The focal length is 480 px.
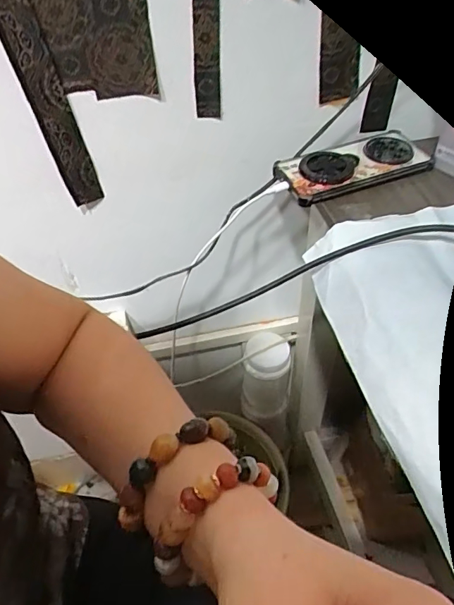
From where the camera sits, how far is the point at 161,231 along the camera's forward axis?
25.50 inches

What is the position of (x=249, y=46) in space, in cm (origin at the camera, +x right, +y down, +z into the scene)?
(2.2, -24.4, 45.6)

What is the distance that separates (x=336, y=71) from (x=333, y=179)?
0.12 meters

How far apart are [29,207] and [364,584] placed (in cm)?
50.5

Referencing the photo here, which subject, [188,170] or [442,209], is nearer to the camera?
[442,209]

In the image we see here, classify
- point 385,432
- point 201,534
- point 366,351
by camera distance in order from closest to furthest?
point 201,534
point 385,432
point 366,351

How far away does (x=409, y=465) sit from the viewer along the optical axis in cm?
33.4

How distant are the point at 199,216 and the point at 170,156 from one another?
0.10 m

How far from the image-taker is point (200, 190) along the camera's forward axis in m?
0.62

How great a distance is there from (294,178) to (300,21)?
0.15 metres

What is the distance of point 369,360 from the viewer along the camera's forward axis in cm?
39.4

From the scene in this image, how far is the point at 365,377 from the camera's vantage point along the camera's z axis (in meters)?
0.39

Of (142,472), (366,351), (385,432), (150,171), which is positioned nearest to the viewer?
(142,472)

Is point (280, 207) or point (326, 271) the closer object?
point (326, 271)

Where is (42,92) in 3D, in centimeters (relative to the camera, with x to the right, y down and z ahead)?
(-18.2, -20.8, 47.4)

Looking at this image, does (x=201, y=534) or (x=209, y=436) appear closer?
(x=201, y=534)

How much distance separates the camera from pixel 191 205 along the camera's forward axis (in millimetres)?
634

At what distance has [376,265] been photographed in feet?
1.45

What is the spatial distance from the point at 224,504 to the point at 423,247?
0.33 m

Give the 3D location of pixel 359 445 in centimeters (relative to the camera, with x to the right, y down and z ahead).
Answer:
(26.4, 28.6, 95.8)

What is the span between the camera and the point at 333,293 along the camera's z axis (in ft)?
1.44

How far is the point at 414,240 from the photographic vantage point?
447 mm

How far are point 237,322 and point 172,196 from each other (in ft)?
0.85
